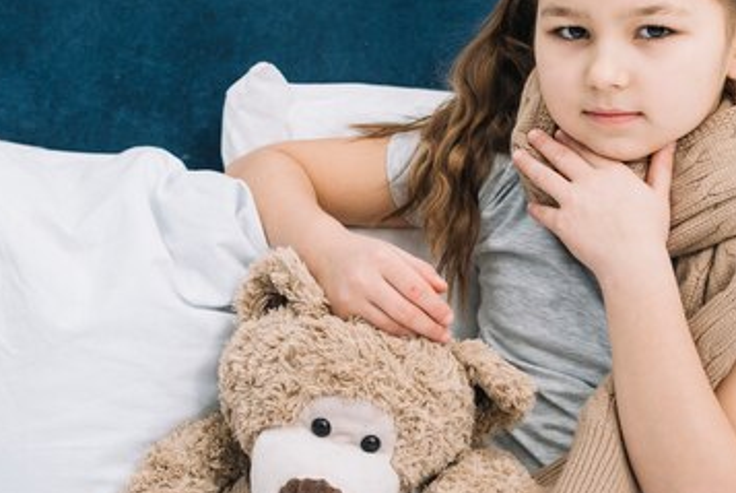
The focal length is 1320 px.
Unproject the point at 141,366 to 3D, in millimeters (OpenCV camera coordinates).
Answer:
(-181, 95, 1049)

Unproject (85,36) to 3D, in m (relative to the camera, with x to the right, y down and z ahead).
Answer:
(-0.27, -0.20, 1.28)

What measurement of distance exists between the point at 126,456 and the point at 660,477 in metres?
0.41

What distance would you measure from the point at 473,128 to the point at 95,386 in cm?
40

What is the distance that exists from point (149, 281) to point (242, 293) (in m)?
0.10

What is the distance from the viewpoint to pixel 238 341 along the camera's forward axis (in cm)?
98

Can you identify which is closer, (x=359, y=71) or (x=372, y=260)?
(x=372, y=260)

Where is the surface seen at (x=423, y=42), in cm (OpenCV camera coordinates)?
(6, -20, 132)

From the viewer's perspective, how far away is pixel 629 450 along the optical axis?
995mm

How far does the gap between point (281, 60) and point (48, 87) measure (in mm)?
228

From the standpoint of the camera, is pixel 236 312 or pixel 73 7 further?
pixel 73 7

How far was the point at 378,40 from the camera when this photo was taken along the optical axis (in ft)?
4.31

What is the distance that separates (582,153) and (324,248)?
8.8 inches

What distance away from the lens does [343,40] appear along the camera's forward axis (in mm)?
1308

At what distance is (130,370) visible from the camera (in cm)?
105

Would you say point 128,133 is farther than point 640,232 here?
Yes

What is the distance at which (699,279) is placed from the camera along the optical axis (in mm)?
1035

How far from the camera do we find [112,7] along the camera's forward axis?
1.28m

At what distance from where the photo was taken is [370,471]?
92 cm

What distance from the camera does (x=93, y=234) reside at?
3.55 ft

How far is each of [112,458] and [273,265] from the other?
208 millimetres
